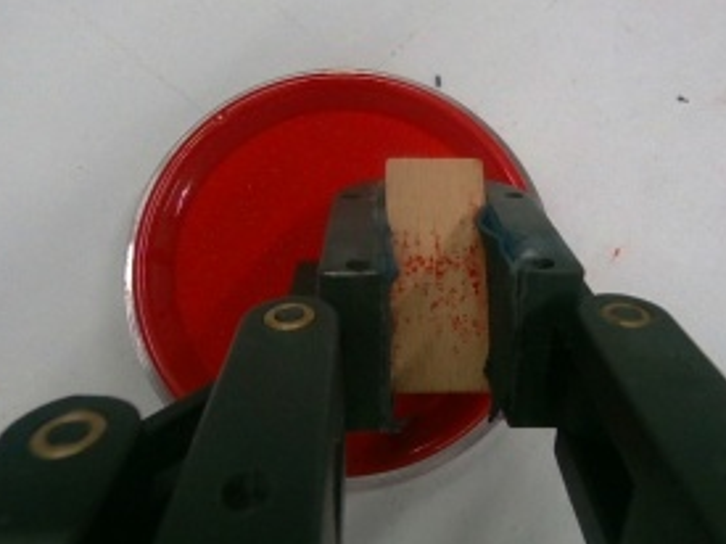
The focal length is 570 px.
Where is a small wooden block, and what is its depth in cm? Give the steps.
Position in the image: (434, 186)
Edge pixels: (434, 158), (440, 391)
Size in pixels = sqrt((440 - 434)^2 + (391 - 158)^2) = 233 px
Physical size ≈ 3.8 cm
Depth = focal length * physical size / size in pixels = 570 * 3.8 / 233 = 9.3 cm
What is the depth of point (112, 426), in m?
0.061
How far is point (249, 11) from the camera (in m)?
0.127
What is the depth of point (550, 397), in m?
0.086
